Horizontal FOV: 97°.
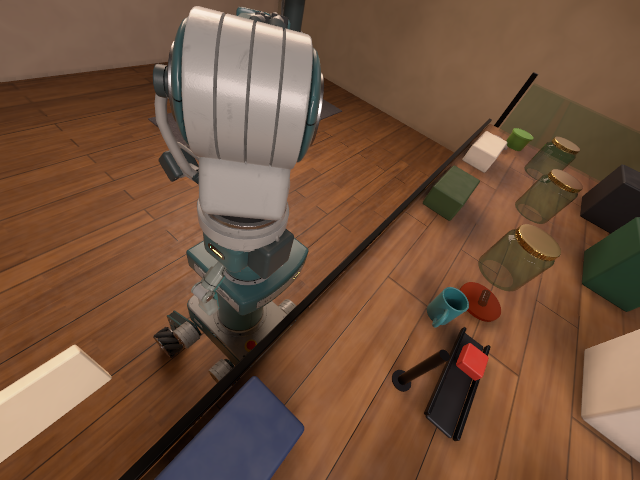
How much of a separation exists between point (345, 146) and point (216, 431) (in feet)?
9.68

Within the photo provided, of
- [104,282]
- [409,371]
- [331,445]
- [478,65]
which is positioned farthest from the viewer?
[478,65]

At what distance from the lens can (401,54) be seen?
336.3 cm

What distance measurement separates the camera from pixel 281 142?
14.4 cm

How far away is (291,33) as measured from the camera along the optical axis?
0.14 meters

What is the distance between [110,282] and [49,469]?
2.653 ft

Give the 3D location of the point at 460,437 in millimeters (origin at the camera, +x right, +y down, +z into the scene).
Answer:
(272, 382, 549)

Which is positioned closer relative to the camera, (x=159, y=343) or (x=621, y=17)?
(x=159, y=343)

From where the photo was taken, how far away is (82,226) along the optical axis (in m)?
1.73

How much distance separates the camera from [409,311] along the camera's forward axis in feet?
2.43

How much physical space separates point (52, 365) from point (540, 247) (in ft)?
3.34

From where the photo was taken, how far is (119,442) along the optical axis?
1.16m

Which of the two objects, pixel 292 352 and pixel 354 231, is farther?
pixel 354 231

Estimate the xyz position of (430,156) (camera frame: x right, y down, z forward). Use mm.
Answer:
(1302, -984, 3340)

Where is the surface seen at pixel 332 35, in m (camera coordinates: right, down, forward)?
(0.165, -2.706, 3.750)

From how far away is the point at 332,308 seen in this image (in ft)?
2.28

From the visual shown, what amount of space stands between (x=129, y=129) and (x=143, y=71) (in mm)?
1141

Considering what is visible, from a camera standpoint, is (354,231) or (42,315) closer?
(42,315)

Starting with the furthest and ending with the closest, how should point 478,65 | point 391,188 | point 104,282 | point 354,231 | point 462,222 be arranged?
point 478,65 → point 391,188 → point 354,231 → point 104,282 → point 462,222

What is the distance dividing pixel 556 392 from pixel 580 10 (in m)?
3.27

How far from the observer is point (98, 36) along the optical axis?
2.71 metres

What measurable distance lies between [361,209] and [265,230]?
2.28 meters

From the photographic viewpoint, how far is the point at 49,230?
166.5 centimetres
